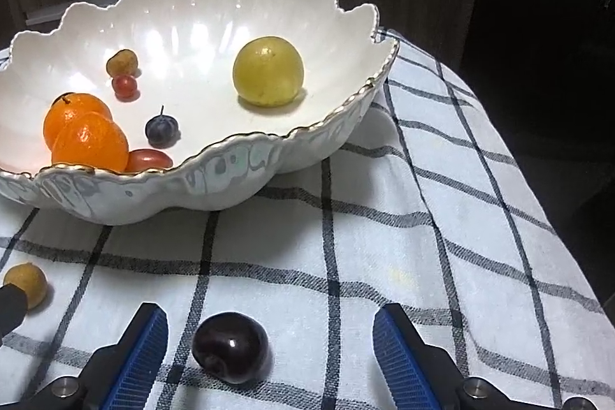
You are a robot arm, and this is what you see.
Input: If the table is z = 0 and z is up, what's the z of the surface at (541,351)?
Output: Roughly 0.0 cm
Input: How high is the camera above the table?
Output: Roughly 14.8 cm
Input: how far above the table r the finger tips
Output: Roughly 3.0 cm
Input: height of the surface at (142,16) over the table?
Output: Roughly 4.8 cm
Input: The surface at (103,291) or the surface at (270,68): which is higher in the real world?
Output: The surface at (270,68)
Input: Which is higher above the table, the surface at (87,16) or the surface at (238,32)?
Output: The surface at (87,16)
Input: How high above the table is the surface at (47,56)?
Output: Roughly 5.0 cm
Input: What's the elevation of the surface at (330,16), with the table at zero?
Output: Roughly 5.1 cm
